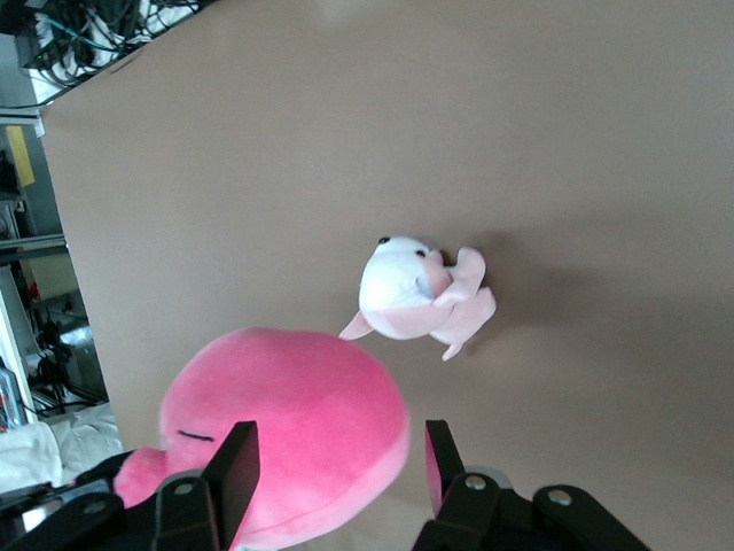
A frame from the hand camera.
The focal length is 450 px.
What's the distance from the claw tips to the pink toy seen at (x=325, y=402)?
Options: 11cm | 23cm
11cm
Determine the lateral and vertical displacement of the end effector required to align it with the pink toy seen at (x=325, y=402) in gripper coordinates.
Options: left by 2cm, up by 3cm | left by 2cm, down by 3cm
left by 2cm, down by 3cm
